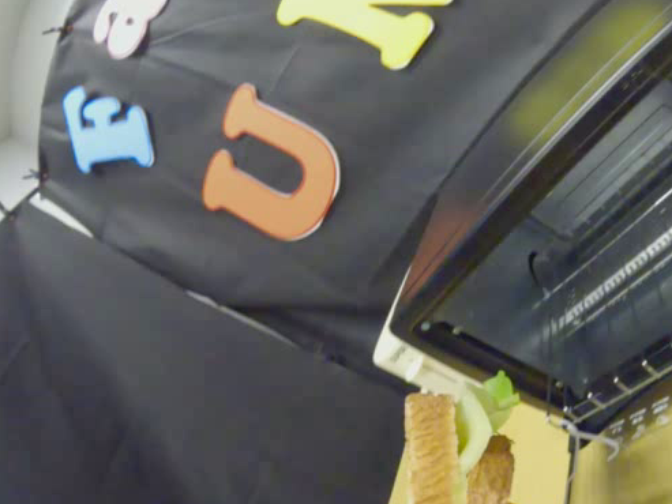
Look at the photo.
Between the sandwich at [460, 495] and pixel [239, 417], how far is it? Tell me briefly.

Somewhere around 0.834 m.

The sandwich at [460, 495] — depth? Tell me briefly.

The depth is 0.103 m.

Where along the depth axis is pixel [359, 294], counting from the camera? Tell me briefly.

0.825 m, roughly.

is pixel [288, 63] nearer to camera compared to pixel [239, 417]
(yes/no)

yes

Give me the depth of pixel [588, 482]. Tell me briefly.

It's roughly 0.233 m from the lens.

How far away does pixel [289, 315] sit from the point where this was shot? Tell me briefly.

Maybe 0.928 m.

